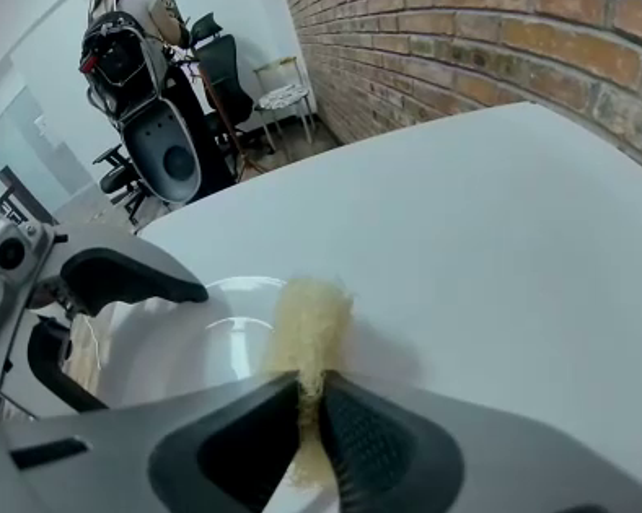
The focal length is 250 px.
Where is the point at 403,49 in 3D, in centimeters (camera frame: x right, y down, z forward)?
(23.2, -56.6, 53.8)

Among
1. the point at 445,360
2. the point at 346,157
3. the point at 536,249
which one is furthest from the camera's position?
the point at 346,157

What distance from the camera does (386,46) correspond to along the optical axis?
601 mm

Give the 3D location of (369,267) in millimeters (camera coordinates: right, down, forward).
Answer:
(33, 8, 169)

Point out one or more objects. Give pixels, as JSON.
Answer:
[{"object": "coarse yellow sponge", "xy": [310, 313]}]

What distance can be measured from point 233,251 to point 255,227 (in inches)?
1.24

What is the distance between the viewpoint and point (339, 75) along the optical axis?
1133mm

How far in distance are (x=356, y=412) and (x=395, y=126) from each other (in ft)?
3.078

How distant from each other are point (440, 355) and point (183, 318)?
177 millimetres

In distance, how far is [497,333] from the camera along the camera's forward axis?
0.121 m

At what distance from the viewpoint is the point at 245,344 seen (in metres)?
0.149

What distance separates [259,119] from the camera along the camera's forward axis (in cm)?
216.5

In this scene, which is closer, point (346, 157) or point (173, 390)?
point (173, 390)

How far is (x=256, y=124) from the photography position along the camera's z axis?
2190mm

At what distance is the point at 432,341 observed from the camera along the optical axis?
12.9 centimetres

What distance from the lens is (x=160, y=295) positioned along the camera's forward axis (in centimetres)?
15.9

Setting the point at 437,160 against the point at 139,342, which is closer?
the point at 139,342

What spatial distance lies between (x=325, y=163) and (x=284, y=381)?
23.3 centimetres
